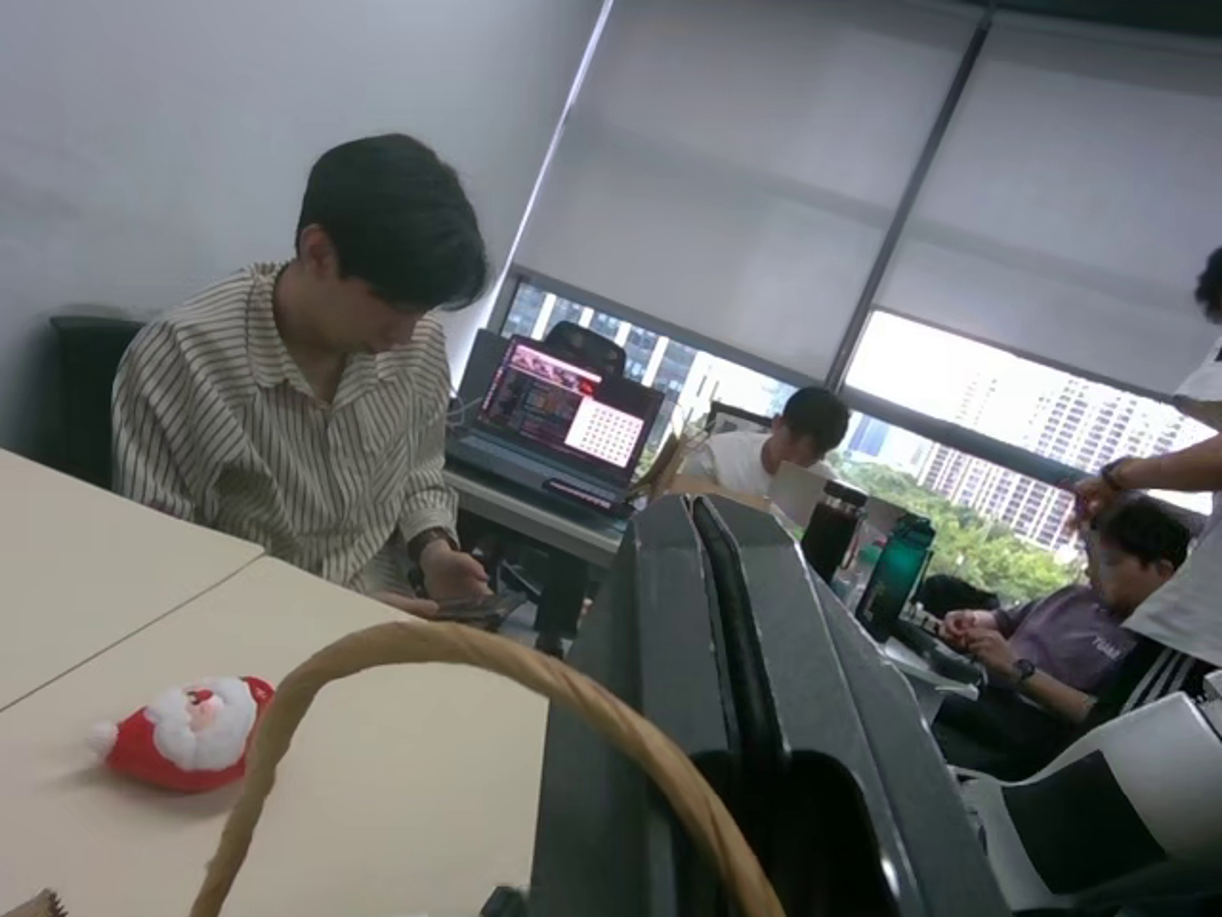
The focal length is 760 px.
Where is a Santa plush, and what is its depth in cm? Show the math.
Position in the image: (184, 744)
Endpoints: (172, 688), (202, 789)
Span in the image = sqrt((202 - 172)^2 + (789 - 688)^2) = 105 px
Physical span ≈ 5.3 cm
Depth = focal length * physical span / span in the image = 760 * 5.3 / 105 = 38.4 cm
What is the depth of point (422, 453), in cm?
116.7
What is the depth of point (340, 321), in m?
0.86
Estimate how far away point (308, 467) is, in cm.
100.2
